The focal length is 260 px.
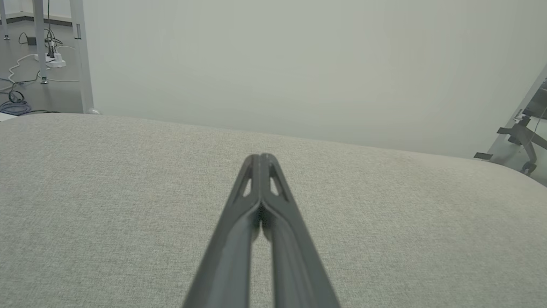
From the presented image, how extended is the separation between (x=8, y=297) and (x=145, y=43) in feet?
1.839

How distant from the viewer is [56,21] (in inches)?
90.07

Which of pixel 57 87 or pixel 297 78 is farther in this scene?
pixel 57 87

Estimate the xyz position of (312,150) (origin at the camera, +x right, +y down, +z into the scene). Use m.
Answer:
(0.066, -0.006, 0.459)

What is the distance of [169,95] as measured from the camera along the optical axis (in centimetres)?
65.3

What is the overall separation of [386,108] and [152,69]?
2.042ft

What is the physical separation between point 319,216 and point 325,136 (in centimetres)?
48.3

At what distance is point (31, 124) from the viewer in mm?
363

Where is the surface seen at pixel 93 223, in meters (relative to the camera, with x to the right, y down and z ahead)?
(-0.170, 0.066, 0.233)

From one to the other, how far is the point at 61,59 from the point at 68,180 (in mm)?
1792

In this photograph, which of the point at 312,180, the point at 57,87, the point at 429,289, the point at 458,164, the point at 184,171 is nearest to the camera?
the point at 429,289

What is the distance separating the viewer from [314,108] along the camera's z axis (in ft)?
2.347

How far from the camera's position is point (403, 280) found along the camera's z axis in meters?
0.263

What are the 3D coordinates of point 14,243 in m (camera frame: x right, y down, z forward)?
(-0.220, 0.077, 0.199)

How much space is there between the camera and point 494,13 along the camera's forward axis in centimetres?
62.9

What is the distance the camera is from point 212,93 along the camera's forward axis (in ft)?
2.174

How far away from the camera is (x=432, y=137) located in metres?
0.810

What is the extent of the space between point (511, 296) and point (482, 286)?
0.033m

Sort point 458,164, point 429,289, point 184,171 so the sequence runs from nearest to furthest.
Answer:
point 429,289, point 184,171, point 458,164

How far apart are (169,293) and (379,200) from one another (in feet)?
0.917

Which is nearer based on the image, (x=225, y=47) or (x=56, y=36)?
(x=225, y=47)

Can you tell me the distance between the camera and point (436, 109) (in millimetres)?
758
